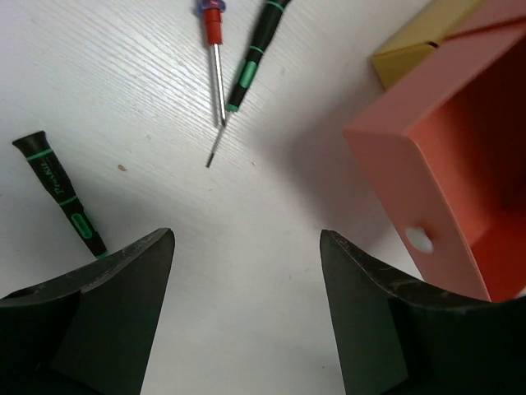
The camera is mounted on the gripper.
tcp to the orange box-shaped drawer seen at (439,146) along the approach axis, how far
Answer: 11.8 cm
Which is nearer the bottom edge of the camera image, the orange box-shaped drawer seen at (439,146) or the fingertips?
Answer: the fingertips
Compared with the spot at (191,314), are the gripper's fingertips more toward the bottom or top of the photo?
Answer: top
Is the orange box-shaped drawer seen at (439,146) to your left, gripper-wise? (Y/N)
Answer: N
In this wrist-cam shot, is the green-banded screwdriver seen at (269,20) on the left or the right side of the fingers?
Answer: right
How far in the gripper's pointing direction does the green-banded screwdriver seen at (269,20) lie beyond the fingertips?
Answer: 17.9 cm
